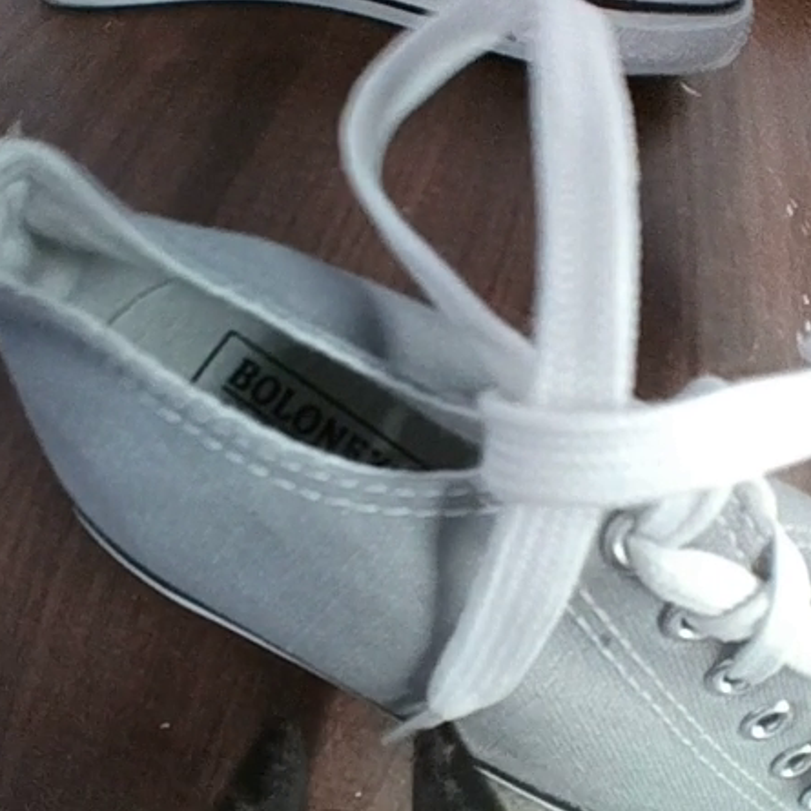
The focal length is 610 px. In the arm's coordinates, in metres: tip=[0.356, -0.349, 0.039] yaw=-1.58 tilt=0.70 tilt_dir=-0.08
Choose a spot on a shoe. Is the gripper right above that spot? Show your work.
Shoe: pixel (432, 503)
Going straight down, the gripper lands at: (351, 713)
Gap right in the picture ~ 0.007 m
Gap up in the picture ~ 0.036 m
Picture right, in the arm's axes = (cos(yaw), sin(yaw)) = (cos(-1.58), sin(-1.58)) = (-0.009, -1.000)
Picture up, in the arm's axes = (-sin(yaw), cos(yaw)) = (1.000, -0.009)
Move = gap right * picture right + gap up * picture up = 0.007 * (-0.009, -1.000) + 0.036 * (1.000, -0.009) = (0.036, -0.007) m
New position = tip + move = (0.356, -0.349) + (0.036, -0.007) = (0.392, -0.356) m
Distance to move = sqrt(0.036**2 + (-0.007)**2) = 0.037 m
Lined up (within 0.02 m)? 0.037 >= 0.02, so no
